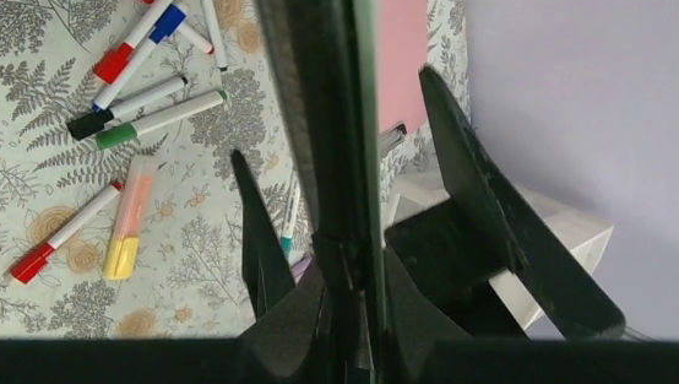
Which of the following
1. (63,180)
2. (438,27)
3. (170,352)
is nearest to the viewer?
(170,352)

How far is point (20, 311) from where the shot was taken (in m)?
0.450

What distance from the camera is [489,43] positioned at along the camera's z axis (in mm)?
763

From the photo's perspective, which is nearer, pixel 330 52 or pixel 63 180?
pixel 330 52

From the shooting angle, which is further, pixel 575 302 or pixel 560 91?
pixel 560 91

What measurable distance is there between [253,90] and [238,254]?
19.0 cm

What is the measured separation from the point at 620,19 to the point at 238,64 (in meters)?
0.449

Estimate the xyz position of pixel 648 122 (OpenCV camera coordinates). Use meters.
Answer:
(0.405, -0.091, 0.661)

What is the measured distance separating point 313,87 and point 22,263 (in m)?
0.445

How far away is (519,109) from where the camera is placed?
0.806 meters

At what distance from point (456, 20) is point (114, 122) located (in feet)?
1.644

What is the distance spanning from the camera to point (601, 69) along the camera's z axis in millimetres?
661

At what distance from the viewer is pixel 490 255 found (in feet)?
0.756

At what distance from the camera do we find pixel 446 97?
0.198 m

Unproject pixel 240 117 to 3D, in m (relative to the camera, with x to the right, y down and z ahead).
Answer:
(-0.098, -0.075, 0.537)

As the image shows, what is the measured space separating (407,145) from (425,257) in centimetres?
54.9

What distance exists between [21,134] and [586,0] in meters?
0.607

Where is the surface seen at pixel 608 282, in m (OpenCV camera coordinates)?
(0.483, 0.163, 0.916)

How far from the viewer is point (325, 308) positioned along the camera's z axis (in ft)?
0.322

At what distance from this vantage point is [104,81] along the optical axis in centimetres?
41.4

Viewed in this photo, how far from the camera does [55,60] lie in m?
0.394

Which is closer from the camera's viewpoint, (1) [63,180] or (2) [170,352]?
(2) [170,352]

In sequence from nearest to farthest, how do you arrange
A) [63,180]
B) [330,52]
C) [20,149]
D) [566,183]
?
[330,52] < [20,149] < [63,180] < [566,183]
